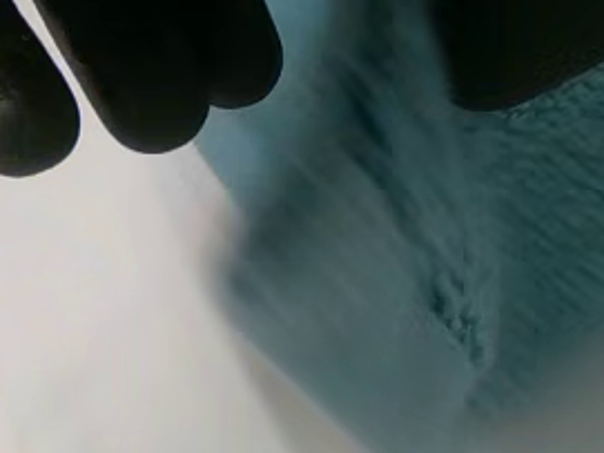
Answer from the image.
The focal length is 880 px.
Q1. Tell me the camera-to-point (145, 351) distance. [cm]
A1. It's 27.0 cm away.

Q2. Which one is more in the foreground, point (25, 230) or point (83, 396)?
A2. The closer one is point (83, 396).

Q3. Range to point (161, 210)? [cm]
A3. Approximately 29.0 cm.

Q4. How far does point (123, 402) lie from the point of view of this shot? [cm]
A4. Approximately 26.7 cm.

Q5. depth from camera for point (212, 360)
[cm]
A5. The camera is 25.0 cm from point (212, 360).

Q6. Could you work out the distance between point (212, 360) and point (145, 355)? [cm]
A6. ~2.9 cm

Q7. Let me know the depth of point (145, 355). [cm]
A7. Estimated at 26.9 cm.

